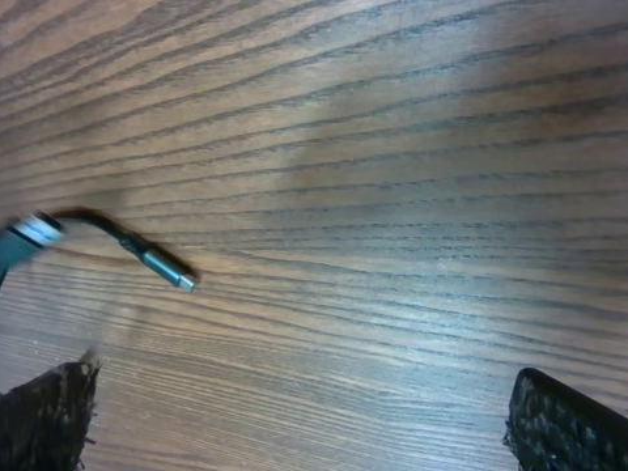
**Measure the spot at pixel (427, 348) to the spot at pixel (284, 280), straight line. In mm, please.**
68 mm

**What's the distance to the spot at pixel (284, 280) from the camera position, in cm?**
19 cm

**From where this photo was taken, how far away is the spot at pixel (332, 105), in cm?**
15 cm

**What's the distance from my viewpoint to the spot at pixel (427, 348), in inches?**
7 in

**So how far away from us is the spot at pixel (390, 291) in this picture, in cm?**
17 cm

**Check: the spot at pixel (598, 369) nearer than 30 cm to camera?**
Yes

